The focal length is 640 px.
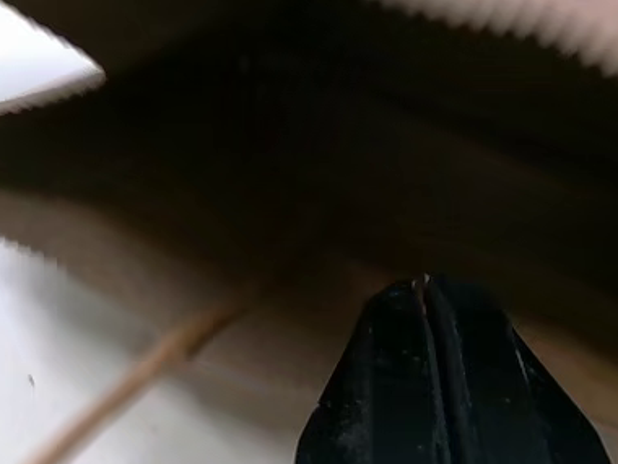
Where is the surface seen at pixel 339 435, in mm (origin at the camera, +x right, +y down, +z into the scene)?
(3, 20, 64)

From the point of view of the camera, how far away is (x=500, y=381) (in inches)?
2.59

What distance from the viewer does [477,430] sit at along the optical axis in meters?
0.061

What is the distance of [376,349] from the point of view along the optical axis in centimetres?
7.2

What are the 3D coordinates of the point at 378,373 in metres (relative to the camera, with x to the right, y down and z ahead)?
(0.007, 0.015, 0.068)

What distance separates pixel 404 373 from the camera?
0.068 m

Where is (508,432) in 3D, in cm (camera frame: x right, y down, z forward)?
(1.9, 2.0, 6.1)

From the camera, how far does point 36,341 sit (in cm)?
11.5

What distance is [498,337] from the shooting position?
72 mm

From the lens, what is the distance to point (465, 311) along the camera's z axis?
2.99 inches

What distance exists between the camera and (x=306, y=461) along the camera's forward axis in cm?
6.3

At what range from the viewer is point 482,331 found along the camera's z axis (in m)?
0.073
